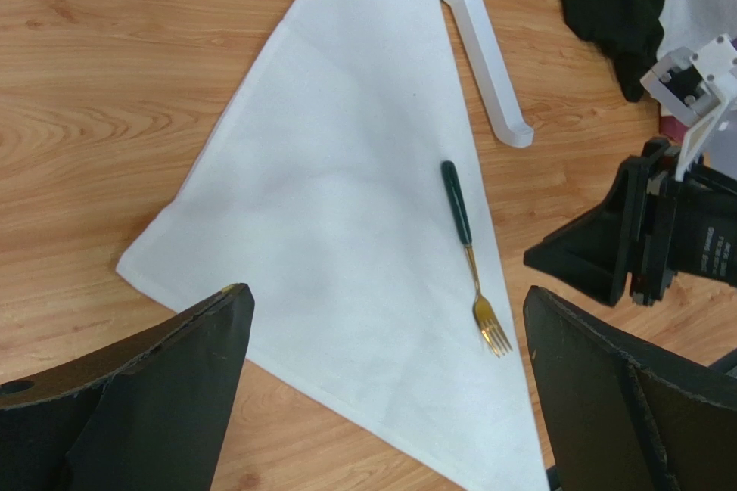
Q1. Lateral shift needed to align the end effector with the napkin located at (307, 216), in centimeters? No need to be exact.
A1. Left 7 cm.

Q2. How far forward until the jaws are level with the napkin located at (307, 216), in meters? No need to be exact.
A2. 0.19 m.

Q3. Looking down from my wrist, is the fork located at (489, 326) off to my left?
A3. No.

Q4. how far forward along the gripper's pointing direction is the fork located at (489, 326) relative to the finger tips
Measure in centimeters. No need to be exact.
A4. 16 cm.

